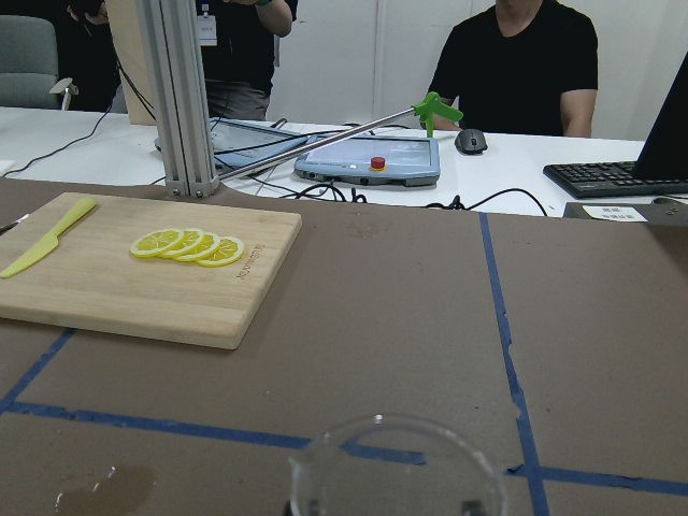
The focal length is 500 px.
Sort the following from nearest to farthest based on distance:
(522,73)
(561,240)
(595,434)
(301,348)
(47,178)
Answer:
(595,434), (301,348), (561,240), (47,178), (522,73)

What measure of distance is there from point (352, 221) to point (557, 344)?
29.4 centimetres

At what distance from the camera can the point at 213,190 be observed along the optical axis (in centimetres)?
68.4

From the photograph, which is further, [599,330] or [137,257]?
[137,257]

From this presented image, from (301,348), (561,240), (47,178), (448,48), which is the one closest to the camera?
(301,348)

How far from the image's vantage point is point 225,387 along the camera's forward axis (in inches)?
15.78

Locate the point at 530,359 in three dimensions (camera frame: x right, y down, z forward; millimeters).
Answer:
(162, 90, 434)

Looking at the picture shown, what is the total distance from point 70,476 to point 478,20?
1.64 meters

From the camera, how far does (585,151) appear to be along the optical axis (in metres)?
1.19

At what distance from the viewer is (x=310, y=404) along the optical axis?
1.270 ft

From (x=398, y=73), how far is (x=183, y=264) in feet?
6.96

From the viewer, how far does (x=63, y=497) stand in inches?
12.56

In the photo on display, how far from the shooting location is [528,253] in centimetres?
58.6

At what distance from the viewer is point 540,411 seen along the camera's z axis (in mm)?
385

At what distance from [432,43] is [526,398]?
2.23 m

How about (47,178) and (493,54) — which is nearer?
(47,178)

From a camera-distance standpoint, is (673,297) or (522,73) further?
(522,73)

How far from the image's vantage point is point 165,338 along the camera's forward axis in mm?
443

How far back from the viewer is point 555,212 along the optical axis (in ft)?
2.96

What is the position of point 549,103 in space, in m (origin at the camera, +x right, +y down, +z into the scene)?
(0.623, -0.465, 1.512)

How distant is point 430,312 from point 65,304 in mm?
345

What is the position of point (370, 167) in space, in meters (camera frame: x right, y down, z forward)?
(0.050, -0.179, 0.997)

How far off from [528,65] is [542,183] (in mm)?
658
